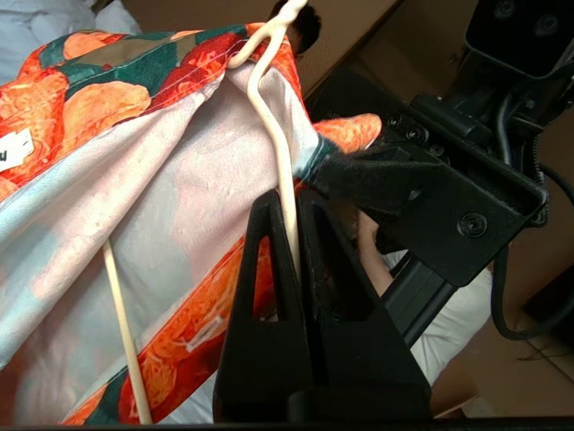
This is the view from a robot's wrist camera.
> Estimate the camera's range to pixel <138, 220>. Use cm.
15.7 cm
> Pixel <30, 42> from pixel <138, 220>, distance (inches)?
59.3 in
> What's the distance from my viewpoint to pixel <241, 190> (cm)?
14.8 cm
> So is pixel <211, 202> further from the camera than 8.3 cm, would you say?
Yes
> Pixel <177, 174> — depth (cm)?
15.7 cm
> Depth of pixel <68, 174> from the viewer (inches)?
5.5 in
